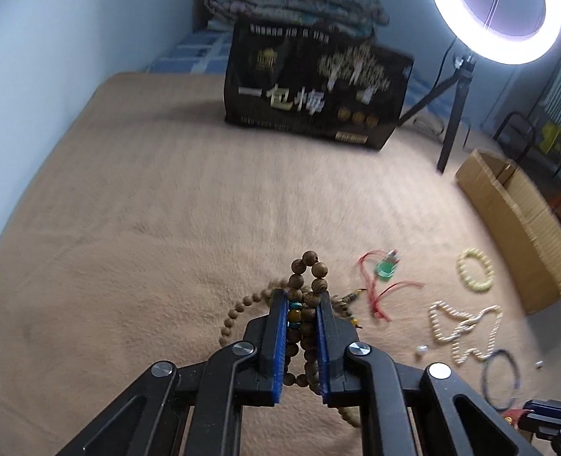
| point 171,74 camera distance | 41.2 centimetres |
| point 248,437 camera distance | 13.0 centimetres |
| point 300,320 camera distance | 10.9 centimetres |
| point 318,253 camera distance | 22.7 centimetres |
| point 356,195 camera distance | 28.3 centimetres |
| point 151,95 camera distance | 35.7 centimetres |
